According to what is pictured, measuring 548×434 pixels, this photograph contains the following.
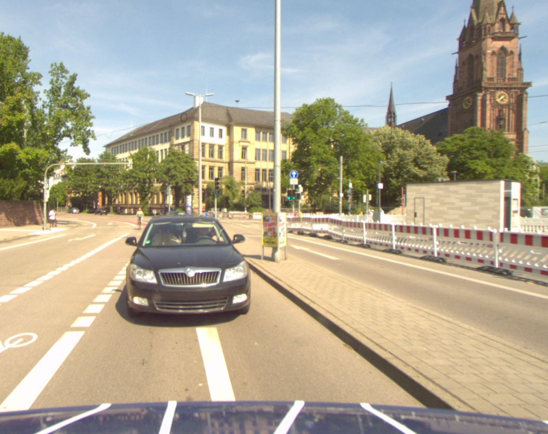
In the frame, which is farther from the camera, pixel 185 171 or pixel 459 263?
pixel 185 171

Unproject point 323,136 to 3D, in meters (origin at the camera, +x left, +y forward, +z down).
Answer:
(-7.63, 71.27, -14.35)

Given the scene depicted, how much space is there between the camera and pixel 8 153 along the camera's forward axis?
24842 mm

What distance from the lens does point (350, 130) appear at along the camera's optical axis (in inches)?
2607

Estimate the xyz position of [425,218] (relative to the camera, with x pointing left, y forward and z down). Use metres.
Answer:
(-6.83, 20.83, 0.07)

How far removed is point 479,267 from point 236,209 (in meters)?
59.5

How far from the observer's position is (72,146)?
31.3 metres

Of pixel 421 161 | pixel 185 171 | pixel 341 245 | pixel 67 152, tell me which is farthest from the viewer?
pixel 421 161

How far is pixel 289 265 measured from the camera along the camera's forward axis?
1038 cm

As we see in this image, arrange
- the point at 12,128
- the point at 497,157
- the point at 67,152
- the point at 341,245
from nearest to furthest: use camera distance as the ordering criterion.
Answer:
the point at 341,245
the point at 12,128
the point at 67,152
the point at 497,157

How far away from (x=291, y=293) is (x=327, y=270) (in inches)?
147

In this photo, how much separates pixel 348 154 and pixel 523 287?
6214 centimetres

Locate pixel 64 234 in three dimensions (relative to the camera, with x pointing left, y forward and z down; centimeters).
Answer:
(1426, 2294, 123)

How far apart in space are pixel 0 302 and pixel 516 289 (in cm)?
1070

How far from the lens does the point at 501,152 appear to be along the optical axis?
89260 mm

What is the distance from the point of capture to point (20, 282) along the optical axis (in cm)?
770

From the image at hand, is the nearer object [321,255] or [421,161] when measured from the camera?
[321,255]

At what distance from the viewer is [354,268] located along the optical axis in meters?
11.3

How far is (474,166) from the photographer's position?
86554 millimetres

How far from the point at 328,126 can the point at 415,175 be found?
726 inches

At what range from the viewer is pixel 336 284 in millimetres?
8019

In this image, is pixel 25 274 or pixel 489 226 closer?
pixel 25 274

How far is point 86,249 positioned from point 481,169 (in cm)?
8549
